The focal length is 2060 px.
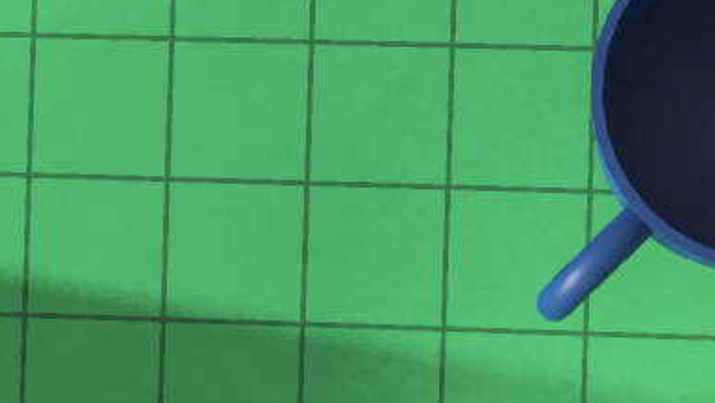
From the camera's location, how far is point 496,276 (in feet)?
1.964

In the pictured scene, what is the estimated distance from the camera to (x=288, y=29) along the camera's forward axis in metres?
0.609

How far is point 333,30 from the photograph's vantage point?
0.607 meters

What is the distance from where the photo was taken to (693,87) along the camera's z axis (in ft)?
1.934
